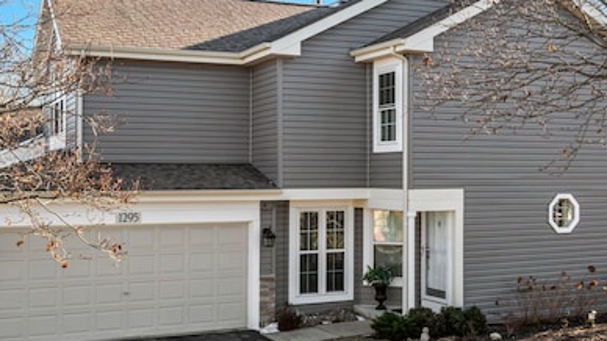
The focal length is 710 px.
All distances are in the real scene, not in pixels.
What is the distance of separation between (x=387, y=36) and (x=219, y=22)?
437 centimetres

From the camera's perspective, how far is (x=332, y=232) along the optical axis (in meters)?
14.9

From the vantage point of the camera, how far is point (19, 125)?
339 inches

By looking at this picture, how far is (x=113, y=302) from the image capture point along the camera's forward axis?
518 inches

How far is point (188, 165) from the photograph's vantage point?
1471 centimetres

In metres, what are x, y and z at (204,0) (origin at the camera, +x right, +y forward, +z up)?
(-2.54, 18.19, 4.34)

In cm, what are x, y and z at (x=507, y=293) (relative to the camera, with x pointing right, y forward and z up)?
(408, 1422, -245)

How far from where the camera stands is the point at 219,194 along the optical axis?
1340 cm

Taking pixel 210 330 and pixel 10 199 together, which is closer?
pixel 10 199

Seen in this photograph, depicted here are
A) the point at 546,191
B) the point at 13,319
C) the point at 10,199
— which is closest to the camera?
the point at 10,199

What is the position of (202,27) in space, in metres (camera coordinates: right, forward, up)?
(-2.30, 16.27, 3.27)

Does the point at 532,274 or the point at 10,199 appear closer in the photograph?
the point at 10,199

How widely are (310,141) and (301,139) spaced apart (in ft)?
0.68

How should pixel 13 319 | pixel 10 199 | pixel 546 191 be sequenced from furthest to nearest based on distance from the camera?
pixel 546 191
pixel 13 319
pixel 10 199

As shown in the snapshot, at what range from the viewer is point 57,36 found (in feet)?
48.9

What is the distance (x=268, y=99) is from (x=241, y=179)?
173 cm

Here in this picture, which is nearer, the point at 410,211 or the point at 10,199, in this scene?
the point at 10,199

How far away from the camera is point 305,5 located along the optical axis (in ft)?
64.4

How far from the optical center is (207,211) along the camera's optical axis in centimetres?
1357

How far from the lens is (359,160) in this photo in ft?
48.4

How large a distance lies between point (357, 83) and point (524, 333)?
19.3 ft

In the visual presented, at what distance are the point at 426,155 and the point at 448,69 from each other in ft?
5.60

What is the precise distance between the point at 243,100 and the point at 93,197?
694 cm
